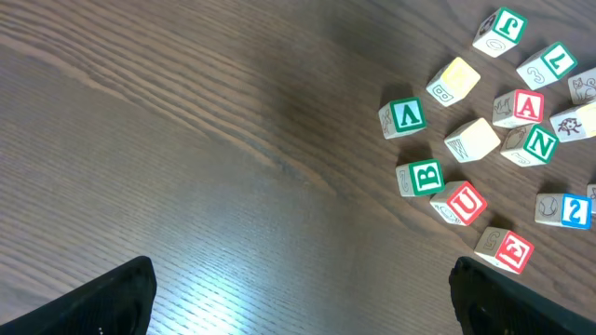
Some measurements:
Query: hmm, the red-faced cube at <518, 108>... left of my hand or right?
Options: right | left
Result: right
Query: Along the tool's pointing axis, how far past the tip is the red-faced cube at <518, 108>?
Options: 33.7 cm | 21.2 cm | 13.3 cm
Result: 21.2 cm
